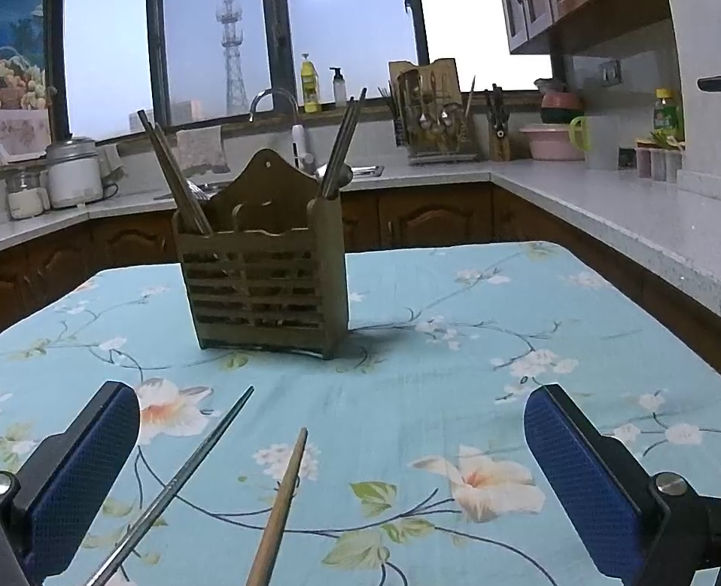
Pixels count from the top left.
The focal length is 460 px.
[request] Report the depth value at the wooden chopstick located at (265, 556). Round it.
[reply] Around 20 cm.
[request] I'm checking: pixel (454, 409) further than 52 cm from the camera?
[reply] No.
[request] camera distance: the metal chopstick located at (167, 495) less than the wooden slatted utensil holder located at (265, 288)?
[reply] Yes.
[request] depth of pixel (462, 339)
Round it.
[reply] Around 41 cm.
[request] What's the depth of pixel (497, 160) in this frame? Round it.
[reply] Around 169 cm.
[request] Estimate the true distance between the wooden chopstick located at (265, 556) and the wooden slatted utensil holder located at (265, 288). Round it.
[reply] Around 25 cm.
